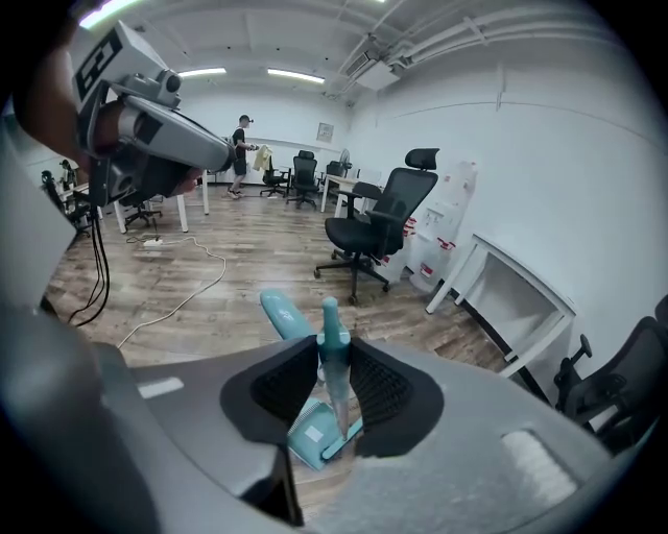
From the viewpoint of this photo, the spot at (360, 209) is 3.4 m away.
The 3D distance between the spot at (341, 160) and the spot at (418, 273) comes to 3.4 m.
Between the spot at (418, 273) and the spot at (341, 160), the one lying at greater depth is the spot at (341, 160).
